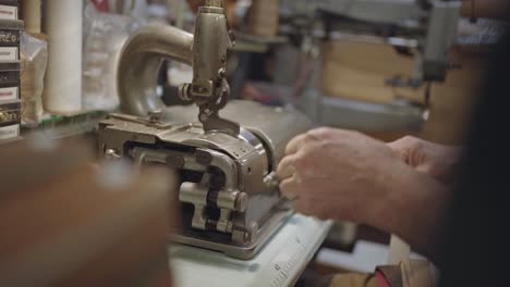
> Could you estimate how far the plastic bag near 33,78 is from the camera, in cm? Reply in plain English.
The plastic bag near 33,78 lies at roughly 152.3 centimeters from the camera.
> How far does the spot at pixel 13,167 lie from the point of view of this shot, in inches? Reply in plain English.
The camera is separated from the spot at pixel 13,167 by 34.8 inches.
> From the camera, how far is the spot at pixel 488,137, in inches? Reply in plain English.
The spot at pixel 488,137 appears at a camera distance of 34.8 inches.
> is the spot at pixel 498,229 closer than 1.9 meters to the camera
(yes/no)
yes
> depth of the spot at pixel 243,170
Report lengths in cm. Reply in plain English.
The distance between the lens and the spot at pixel 243,170 is 139.6 centimeters.
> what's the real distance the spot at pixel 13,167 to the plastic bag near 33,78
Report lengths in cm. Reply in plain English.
The distance of the spot at pixel 13,167 from the plastic bag near 33,78 is about 67.5 centimeters.
